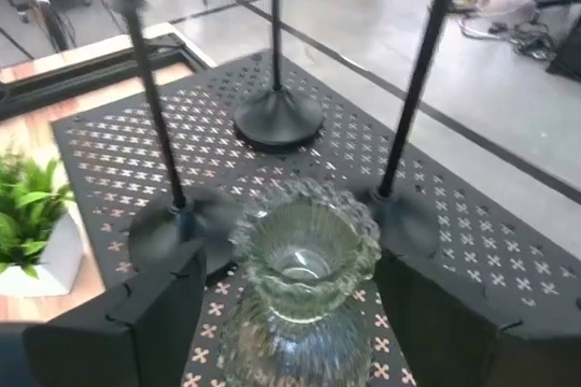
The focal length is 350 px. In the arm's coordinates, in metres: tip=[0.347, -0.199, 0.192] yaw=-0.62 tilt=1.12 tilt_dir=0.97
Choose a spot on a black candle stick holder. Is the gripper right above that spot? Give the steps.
Black candle stick holder: pixel (407, 221)
Where the gripper would land: (292, 253)
Gap right in the picture ≈ 0.062 m
Gap up in the picture ≈ 0.051 m
Picture right, in the arm's axes = (cos(yaw), sin(yaw)) = (cos(-0.62), sin(-0.62)) = (0.814, -0.581)
Picture up, in the arm's axes = (-sin(yaw), cos(yaw)) = (0.581, 0.814)
Move = gap right × picture right + gap up × picture up = 0.062 × (0.814, -0.581) + 0.051 × (0.581, 0.814) = (0.080, 0.005) m
Target = tip + move = (0.347, -0.199) + (0.080, 0.005) = (0.427, -0.194) m
Length of the move = √(0.080² + 0.005²) = 0.080 m
Lined up (within 0.02 m)? 0.080 ≥ 0.02, so no
